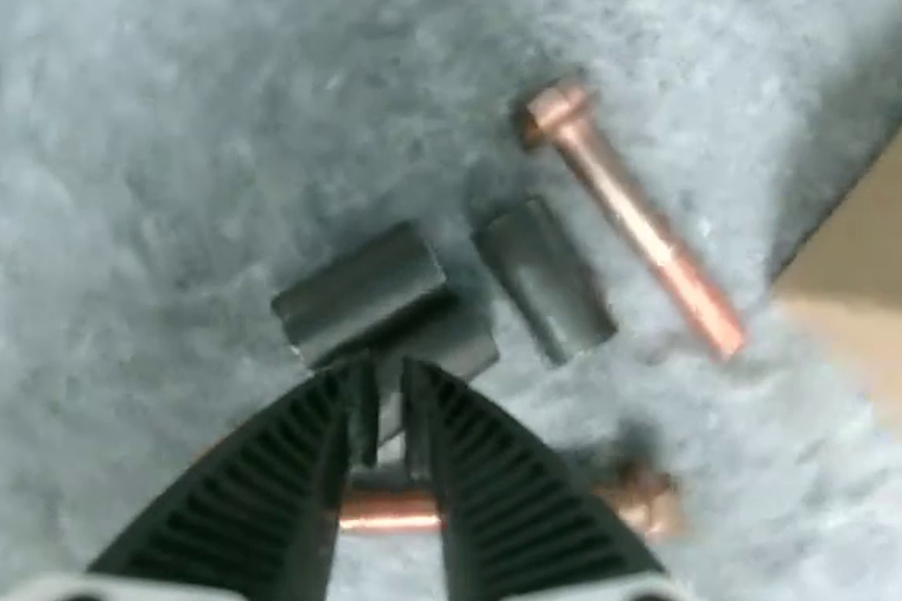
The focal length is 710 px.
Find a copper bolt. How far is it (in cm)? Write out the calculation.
Position in the image: (631, 218)
Edge pixels: (541, 91), (714, 354)
Apparent size = √((714 - 541)² + (354 - 91)²) = 315 px
True size ≈ 7.6 cm
Depth = focal length × true size / apparent size = 710 × 7.6 / 315 = 17.1 cm
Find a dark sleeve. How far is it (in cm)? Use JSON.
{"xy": [361, 291], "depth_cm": 14.6}
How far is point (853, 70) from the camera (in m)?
0.179
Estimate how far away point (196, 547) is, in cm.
8.3
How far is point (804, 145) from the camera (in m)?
0.177
